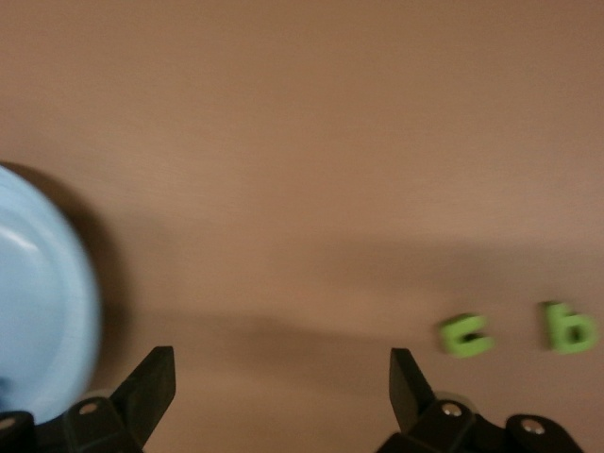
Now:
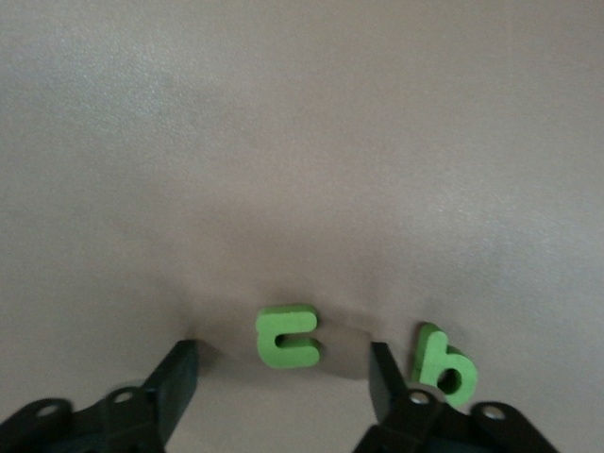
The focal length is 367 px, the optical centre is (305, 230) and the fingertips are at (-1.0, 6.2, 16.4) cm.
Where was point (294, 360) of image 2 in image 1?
[479, 348]
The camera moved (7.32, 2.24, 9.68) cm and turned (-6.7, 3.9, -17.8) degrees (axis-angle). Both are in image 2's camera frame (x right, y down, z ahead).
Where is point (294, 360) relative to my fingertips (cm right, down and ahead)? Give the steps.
In image 1: (479, 348)
Lens distortion: small
With the camera's turn undone = (479, 348) rotated by (6.7, -3.9, 17.8) degrees = (409, 341)
Parallax in x = 409 − 294 = 115 px
Pixels from centre = 409 − 305 = 104 px
Depth = (focal length × move right − pixels from centre × move ahead) ÷ parallax = (367 × 7.32 − 104 × 9.68) ÷ 115 = (2686.44 − 1006.72) ÷ 115 = 1679.72 ÷ 115 = 14.6 cm
Right of the camera = (x − centre x) × depth ÷ focal length = (294 − 305) × 14.6 ÷ 367 = -0.4 cm
Down from the camera = (y − centre y) × depth ÷ focal length = (360 − 230) × 14.6 ÷ 367 = 5.2 cm
Offset = (right, down, depth) − fingertips = (-0.4, 5.2, 14.6) − (-1.0, 6.2, 16.4) = (0.6, -1.0, -1.8) cm
Between the fingers? maybe
